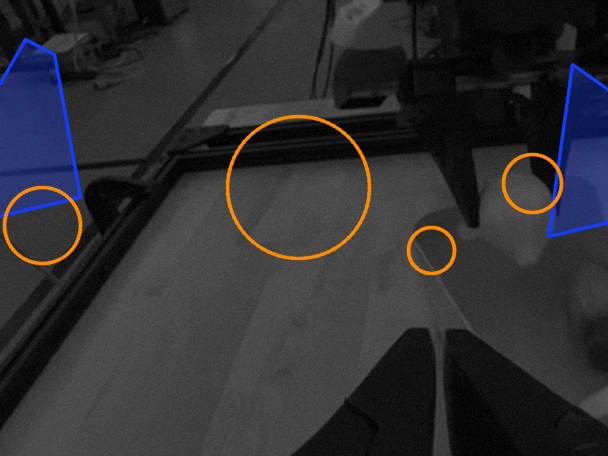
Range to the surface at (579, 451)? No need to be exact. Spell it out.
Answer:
two inches
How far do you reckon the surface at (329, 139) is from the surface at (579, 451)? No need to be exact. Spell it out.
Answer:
twenty-six inches
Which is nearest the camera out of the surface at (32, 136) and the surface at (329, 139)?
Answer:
the surface at (329, 139)
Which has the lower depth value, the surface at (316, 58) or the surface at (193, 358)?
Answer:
the surface at (193, 358)
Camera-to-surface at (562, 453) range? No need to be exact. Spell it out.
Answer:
two inches
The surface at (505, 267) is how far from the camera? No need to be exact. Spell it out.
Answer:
seventeen inches
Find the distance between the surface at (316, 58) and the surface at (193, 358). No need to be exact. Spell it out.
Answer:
one hundred thirty-four inches
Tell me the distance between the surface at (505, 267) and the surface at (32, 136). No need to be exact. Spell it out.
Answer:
one hundred thirty-nine inches
